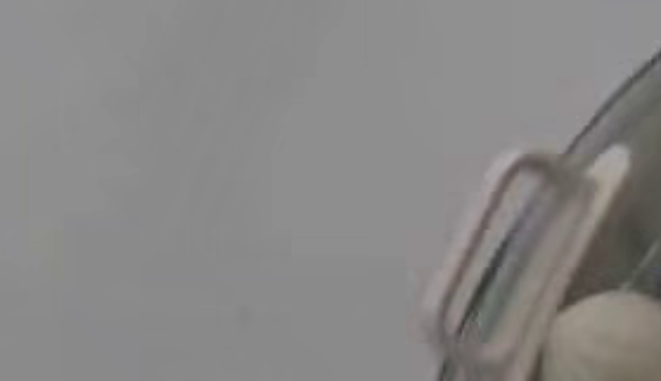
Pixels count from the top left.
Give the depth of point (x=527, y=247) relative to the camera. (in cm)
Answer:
Point (x=527, y=247) has a depth from the camera of 41.8 centimeters.
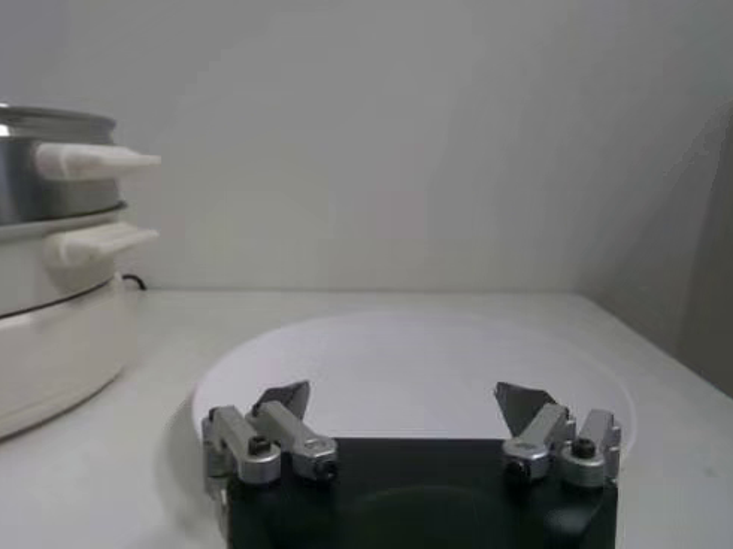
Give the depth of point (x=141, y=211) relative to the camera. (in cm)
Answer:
Point (x=141, y=211) has a depth from the camera of 69.5 centimeters.
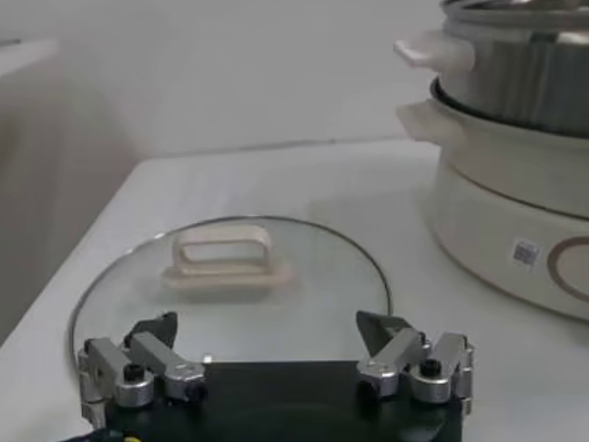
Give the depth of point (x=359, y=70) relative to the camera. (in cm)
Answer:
Point (x=359, y=70) has a depth from the camera of 68.4 centimeters.
